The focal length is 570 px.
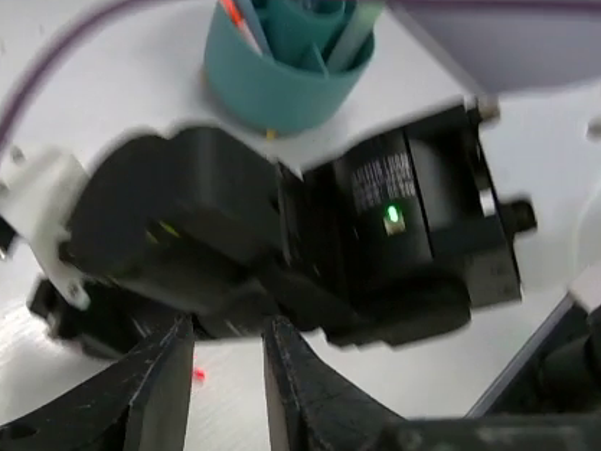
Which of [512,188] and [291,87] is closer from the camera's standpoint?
[512,188]

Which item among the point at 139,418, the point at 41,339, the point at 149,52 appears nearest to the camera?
the point at 139,418

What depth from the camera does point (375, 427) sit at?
0.075 m

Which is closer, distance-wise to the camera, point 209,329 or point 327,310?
point 327,310

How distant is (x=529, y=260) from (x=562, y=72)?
1.889ft

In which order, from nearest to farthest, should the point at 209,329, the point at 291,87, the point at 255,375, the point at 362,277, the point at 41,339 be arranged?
the point at 362,277 < the point at 209,329 < the point at 41,339 < the point at 255,375 < the point at 291,87

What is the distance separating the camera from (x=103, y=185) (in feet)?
0.671

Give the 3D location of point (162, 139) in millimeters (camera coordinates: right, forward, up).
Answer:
(-49, 196, 30)

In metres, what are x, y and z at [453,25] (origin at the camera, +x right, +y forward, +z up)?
(0.195, 0.765, 0.258)

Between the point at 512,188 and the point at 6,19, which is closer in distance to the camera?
the point at 512,188

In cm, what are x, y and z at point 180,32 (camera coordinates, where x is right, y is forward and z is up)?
(-12.5, 58.7, 19.9)

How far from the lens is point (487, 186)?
209 mm

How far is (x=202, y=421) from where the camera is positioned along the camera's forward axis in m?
0.391

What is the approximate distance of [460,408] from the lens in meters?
0.485

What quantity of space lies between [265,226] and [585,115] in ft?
0.382

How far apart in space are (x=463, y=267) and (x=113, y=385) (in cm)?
14.6

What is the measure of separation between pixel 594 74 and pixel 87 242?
660 mm

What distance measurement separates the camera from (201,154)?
0.192 meters

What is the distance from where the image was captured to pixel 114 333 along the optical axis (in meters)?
0.277

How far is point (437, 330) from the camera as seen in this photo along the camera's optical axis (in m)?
0.230

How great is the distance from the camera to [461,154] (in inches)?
8.62

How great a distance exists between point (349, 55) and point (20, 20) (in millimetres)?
308

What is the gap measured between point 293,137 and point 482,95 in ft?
0.993
